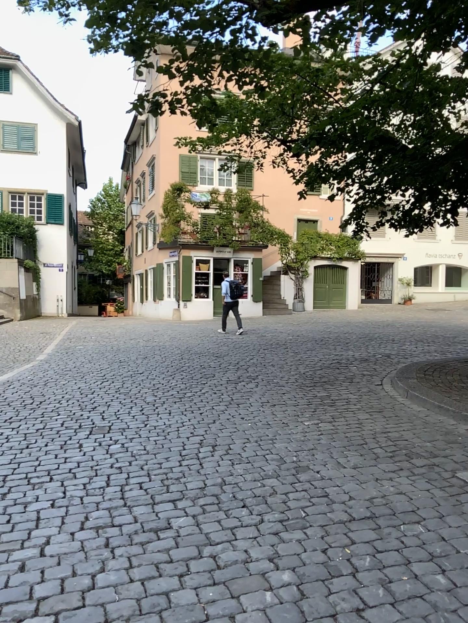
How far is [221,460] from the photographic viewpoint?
4.07m

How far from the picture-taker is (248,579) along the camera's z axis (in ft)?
8.07

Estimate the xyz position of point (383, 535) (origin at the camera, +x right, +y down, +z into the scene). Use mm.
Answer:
(818, 1252, 2865)

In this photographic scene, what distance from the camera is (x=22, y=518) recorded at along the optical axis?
3.12 meters

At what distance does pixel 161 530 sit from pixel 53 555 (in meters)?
0.58

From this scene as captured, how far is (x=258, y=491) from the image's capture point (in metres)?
3.46

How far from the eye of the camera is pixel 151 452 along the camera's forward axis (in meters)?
4.25

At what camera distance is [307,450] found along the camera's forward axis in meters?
4.25

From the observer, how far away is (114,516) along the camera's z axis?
3.13 metres

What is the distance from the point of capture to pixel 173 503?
130 inches

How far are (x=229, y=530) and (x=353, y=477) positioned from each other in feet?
3.82

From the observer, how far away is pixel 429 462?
395cm

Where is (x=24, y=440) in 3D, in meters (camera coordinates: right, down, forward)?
(-1.84, 1.15, 4.53)

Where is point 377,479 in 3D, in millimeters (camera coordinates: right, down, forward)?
(1005, 1197, 3643)
